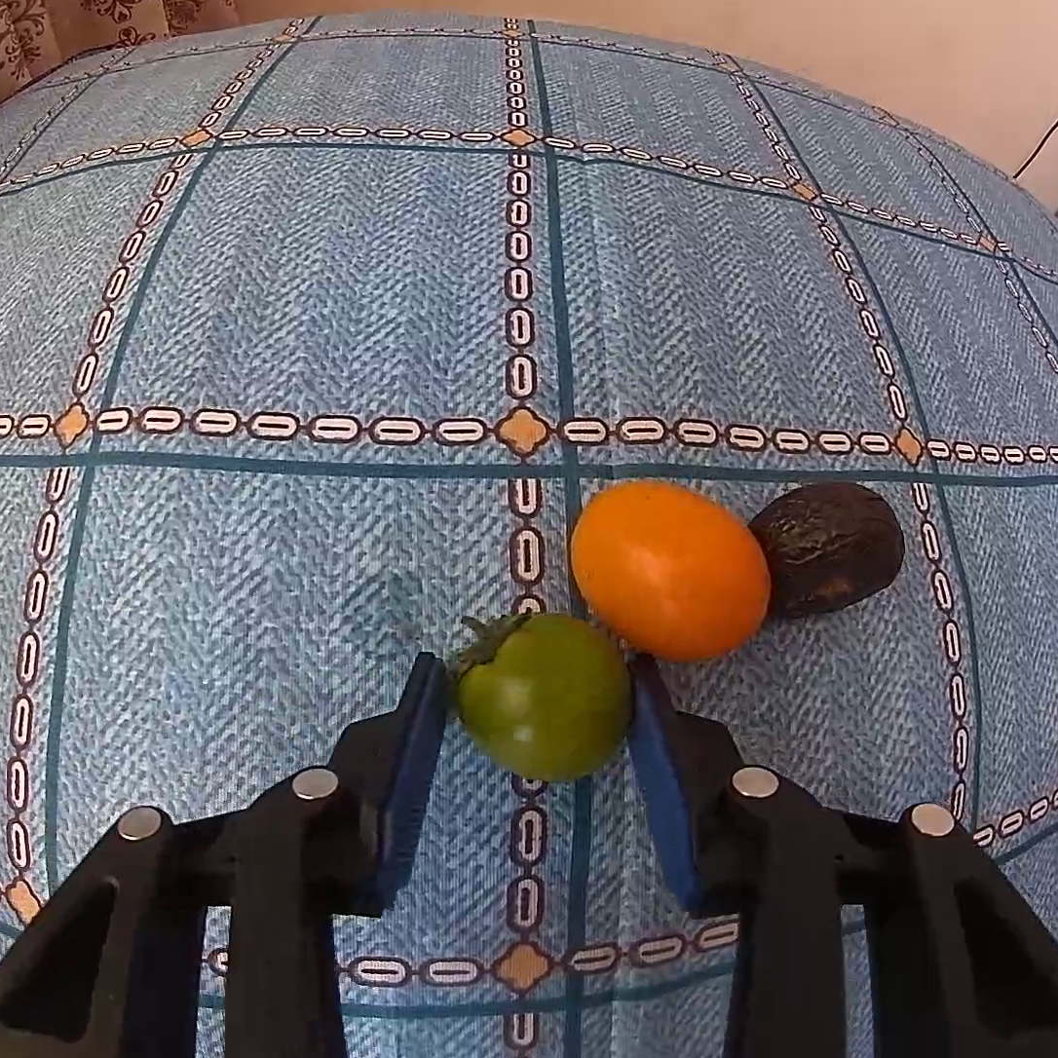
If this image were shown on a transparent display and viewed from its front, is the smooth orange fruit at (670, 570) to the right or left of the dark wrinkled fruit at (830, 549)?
left
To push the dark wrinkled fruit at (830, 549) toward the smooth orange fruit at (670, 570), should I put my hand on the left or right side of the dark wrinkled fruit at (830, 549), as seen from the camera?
right
